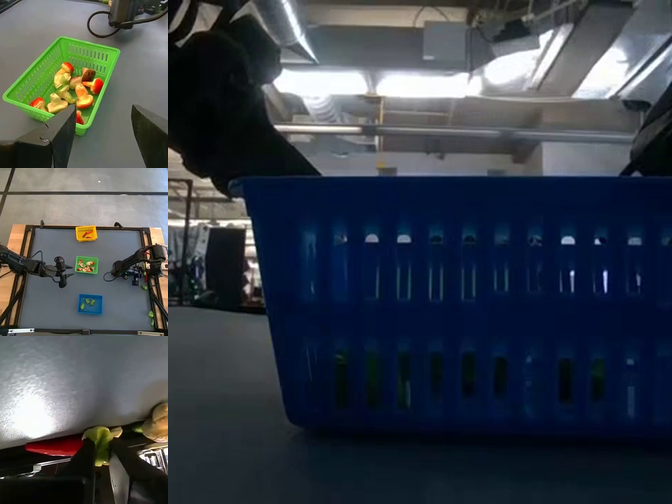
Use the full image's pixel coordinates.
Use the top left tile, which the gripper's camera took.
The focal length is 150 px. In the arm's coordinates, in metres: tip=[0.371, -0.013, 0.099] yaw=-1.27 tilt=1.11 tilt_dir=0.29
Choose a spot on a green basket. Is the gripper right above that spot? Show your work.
Green basket: at (22, 88)
Going straight down, the gripper lands at: (97, 160)
Offset right in the picture ≈ -0.102 m
Offset up in the picture ≈ 0.076 m
Picture right, in the arm's axes = (cos(yaw), sin(yaw)) = (cos(-1.27), sin(-1.27)) = (0.296, -0.955)
Picture up, in the arm's axes = (-sin(yaw), cos(yaw)) = (0.955, 0.296)
Move = offset right * picture right + offset up * picture up = -0.102 * (0.296, -0.955) + 0.076 * (0.955, 0.296) = (0.042, 0.120) m
Target = tip + move = (0.371, -0.013) + (0.042, 0.120) = (0.413, 0.107) m
Distance to move = sqrt(0.042^2 + 0.120^2) = 0.127 m
Lined up (within 0.02 m)? 0.127 >= 0.02, so no
